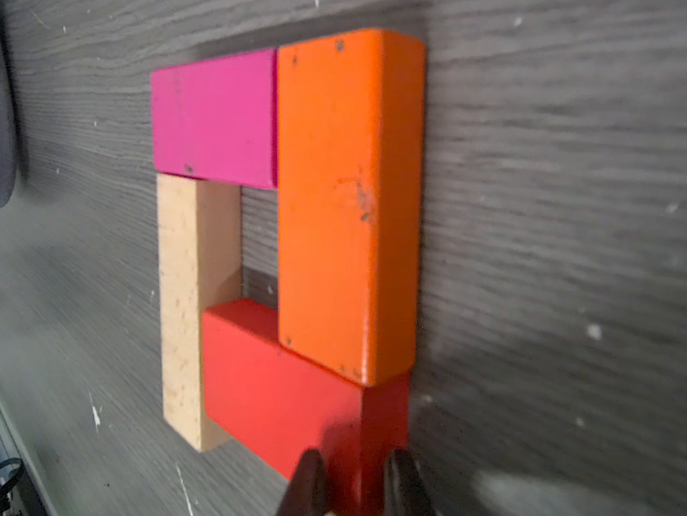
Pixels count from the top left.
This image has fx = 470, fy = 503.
Find the depth of point x=524, y=230. I need it in inches. 3
Find the depth of point x=410, y=354. I need it in inches. 4
Find the depth of point x=238, y=487. I need it in inches. 6
Find the depth of point x=629, y=482. I need it in inches. 3
Find the depth of point x=265, y=424. I need it in inches. 5
Find the depth of point x=342, y=225. I need it in inches. 3
how far is point x=410, y=354 from point x=342, y=225 in real life
I need it in inches. 1
Point x=238, y=487 to point x=683, y=331, how far in inches? 5
